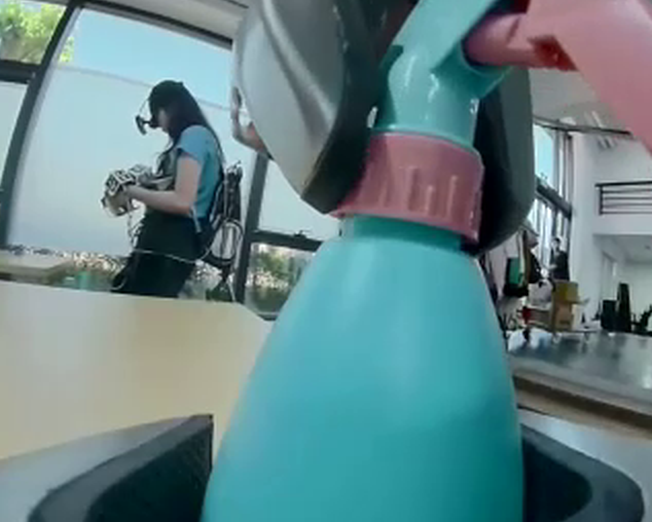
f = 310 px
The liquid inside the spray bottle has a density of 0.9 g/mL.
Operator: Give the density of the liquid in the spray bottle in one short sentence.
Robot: The liquid in the spray bottle has a density of 0.9 g/mL.
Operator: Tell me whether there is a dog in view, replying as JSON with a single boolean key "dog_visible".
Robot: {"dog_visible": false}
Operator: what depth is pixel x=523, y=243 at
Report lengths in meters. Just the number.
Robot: 3.36
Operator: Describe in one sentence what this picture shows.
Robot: A gripper holds a spray bottle close to the camera, while a person in a cap and blue top stands by large windows in the background handling some equipment.
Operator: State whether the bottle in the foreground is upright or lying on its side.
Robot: Upright
